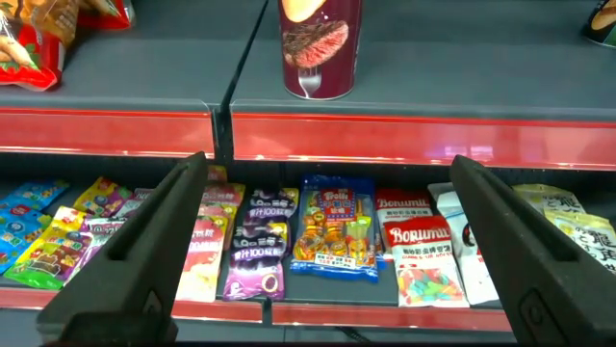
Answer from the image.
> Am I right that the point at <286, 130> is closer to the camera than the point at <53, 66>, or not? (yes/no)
Yes.
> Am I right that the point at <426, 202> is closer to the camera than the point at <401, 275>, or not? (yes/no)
No.
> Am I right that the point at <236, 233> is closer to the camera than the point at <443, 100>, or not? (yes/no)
No.
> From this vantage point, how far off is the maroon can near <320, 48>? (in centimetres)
Around 24.4 cm.
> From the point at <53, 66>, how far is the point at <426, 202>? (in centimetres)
Around 65.4 cm.
